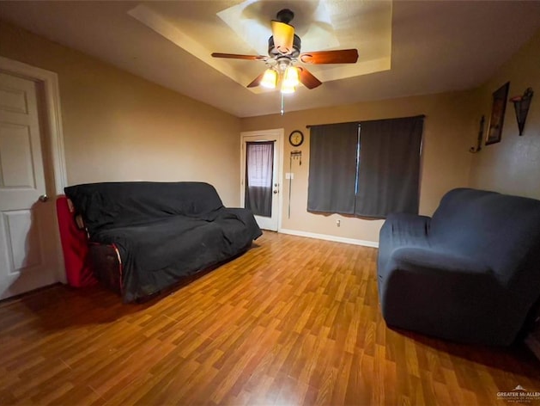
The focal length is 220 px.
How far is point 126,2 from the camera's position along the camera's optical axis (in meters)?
1.55

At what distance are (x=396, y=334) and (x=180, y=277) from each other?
6.11 ft

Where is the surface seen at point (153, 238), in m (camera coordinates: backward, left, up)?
(-1.96, 1.05, -0.32)

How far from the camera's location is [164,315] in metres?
1.74

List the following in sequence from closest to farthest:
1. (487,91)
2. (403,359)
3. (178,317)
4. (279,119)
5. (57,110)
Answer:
(403,359) < (178,317) < (57,110) < (487,91) < (279,119)

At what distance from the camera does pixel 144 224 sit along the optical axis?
7.93 feet

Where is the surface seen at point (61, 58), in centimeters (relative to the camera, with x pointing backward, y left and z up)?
(-206, 196, 135)

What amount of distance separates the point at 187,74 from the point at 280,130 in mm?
1916

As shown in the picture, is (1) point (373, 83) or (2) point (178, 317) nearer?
(2) point (178, 317)

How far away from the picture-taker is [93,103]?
229cm

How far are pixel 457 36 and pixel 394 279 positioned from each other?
2.02 metres

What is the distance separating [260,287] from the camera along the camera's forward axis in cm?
218

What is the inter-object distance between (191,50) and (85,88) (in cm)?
116

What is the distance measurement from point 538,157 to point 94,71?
4009mm

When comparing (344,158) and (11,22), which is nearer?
(11,22)

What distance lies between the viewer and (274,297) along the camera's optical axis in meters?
2.02

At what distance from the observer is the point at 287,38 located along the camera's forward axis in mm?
1604

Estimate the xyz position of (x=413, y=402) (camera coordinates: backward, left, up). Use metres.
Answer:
(-1.09, -0.72, -1.00)

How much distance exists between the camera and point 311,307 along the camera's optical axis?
1876 mm

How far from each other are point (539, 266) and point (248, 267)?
232 cm

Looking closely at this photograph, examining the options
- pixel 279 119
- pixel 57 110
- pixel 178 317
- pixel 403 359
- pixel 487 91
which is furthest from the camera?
pixel 279 119

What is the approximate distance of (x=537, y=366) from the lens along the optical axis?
1298 millimetres

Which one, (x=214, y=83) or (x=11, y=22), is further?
(x=214, y=83)
